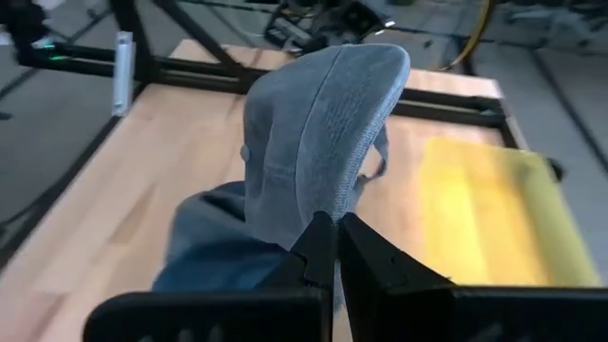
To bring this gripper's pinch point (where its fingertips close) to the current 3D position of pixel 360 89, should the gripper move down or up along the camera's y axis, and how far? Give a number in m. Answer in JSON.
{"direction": "up", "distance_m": 0.051}

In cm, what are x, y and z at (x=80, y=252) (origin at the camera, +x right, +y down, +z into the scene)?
(-30.4, 10.6, 40.3)

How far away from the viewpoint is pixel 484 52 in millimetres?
2633

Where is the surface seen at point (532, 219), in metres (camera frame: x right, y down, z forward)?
(0.351, 0.075, 0.480)

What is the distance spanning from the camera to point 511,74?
2.428 metres

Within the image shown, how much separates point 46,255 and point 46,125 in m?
1.803

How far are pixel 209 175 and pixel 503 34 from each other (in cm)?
335.1

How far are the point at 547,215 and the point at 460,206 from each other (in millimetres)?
121

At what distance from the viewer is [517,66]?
2.510 metres

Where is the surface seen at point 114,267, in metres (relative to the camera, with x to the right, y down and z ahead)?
(-0.253, 0.124, 0.395)

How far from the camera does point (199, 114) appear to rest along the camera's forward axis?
1.947ft

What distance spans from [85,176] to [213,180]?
201mm

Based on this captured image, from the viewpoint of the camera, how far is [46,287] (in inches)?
14.68

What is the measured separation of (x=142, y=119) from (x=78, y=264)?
0.934 feet

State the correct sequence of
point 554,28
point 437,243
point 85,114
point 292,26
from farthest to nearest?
point 554,28
point 85,114
point 437,243
point 292,26

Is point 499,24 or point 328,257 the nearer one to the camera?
point 328,257

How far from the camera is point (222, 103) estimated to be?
2.038ft

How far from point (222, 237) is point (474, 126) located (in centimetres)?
54.0

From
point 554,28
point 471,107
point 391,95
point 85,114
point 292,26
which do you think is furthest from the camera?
point 554,28

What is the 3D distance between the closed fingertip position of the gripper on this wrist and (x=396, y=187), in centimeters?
42.4

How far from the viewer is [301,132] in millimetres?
133

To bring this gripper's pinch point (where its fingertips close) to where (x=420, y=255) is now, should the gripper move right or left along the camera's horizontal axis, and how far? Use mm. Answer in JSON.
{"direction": "right", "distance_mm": 147}

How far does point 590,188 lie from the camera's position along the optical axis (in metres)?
1.708

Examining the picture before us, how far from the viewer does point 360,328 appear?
0.075m

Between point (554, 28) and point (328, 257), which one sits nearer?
point (328, 257)

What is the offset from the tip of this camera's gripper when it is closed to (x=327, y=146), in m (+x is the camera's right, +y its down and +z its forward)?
(-0.003, -0.029, 0.013)

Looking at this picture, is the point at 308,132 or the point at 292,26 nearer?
the point at 308,132
